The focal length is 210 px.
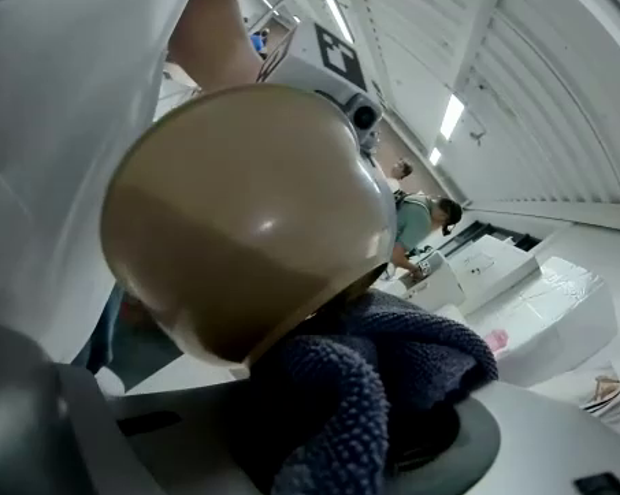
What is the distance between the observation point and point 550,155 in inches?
38.06

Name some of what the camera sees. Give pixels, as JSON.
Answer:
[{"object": "dark blue knitted cloth", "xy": [340, 423]}]

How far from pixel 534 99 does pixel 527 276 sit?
4.960 ft

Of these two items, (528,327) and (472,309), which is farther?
(472,309)

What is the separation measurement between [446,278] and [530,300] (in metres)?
0.491

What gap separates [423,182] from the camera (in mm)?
3897

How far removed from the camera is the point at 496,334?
56.5 centimetres

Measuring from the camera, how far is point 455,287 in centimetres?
101.0

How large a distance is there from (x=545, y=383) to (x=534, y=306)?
36.7cm

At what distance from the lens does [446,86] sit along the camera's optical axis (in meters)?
1.645

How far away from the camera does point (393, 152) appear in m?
4.133

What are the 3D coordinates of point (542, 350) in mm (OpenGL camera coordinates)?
(897, -428, -430)

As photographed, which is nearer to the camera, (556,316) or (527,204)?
(556,316)

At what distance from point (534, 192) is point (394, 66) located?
277.1cm

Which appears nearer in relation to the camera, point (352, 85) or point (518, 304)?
point (352, 85)

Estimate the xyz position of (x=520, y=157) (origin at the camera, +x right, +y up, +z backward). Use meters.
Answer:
(2.218, 1.061, -1.410)

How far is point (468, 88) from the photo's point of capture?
1.482 metres

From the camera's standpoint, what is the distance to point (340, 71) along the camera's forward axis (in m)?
0.118
